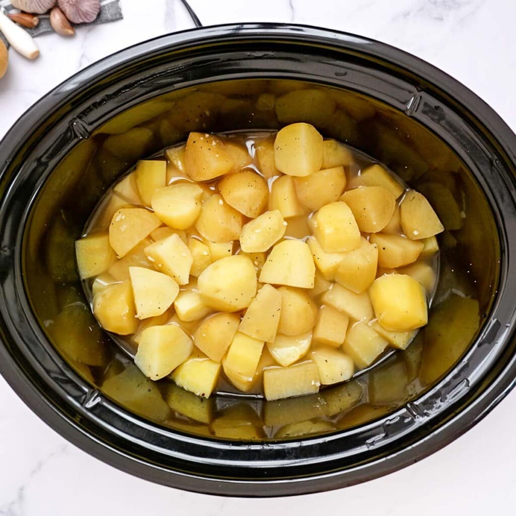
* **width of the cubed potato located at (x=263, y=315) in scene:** 0.9 inches
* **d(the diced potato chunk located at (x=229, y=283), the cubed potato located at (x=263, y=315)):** 1.2 inches
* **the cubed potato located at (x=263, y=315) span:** 1.5 inches
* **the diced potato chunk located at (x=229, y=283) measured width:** 1.4 inches
